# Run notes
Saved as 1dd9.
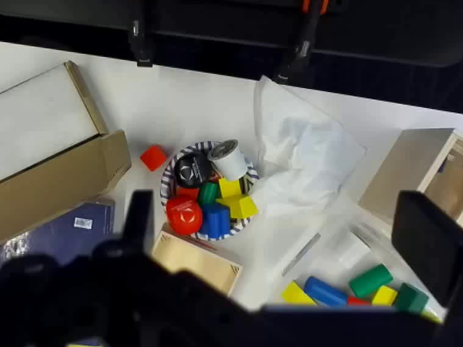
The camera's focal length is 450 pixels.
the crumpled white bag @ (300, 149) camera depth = 69.0 cm
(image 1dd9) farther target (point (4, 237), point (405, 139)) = Point (405, 139)
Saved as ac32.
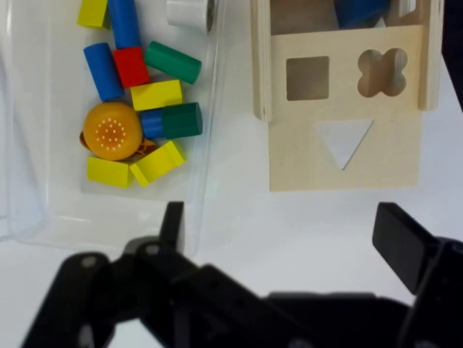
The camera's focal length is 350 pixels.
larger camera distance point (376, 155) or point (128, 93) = Point (128, 93)
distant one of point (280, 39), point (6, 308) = Point (6, 308)
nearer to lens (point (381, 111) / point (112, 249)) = Point (381, 111)
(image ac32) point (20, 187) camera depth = 44.1 cm
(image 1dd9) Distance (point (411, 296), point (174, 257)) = 35.9 cm
